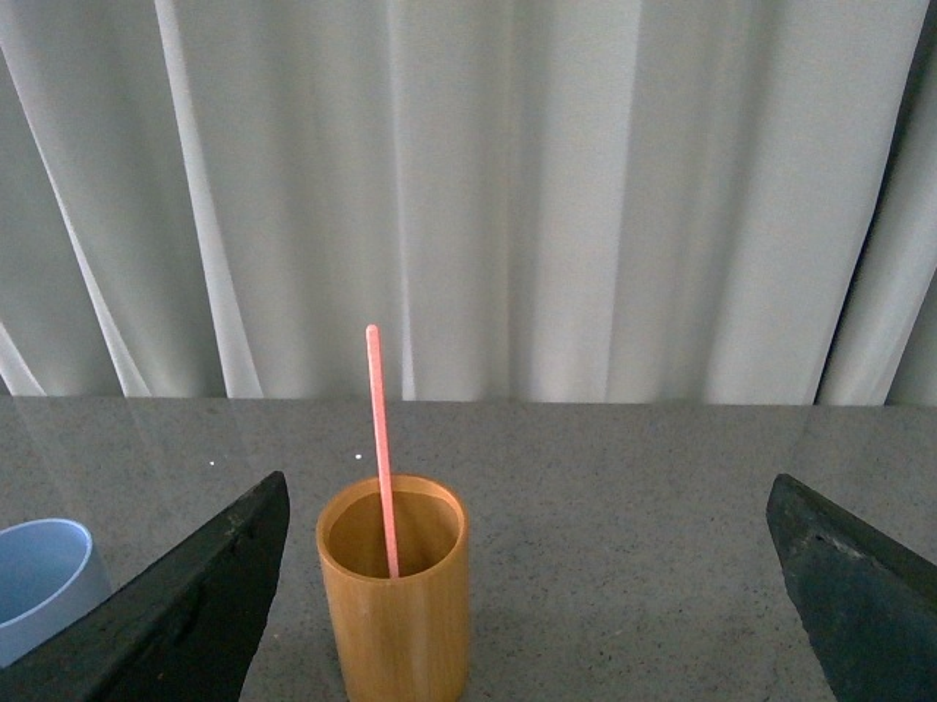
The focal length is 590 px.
Tell me how to nudge the arm so it's aiming right at the blue cup. Use inches. Number only. Positive means right and up.
[-9, -7]
How far forward along the gripper's axis does the blue cup sit relative to the gripper's fingertips (inches)? Number only.
5
